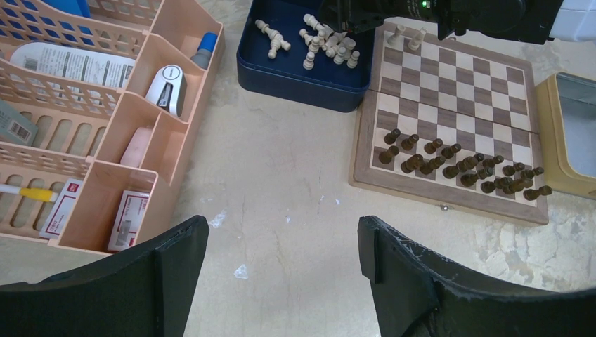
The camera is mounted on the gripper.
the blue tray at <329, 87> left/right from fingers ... 44 millimeters right.
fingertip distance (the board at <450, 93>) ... 423 millimeters.
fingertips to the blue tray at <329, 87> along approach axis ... 271 millimeters.
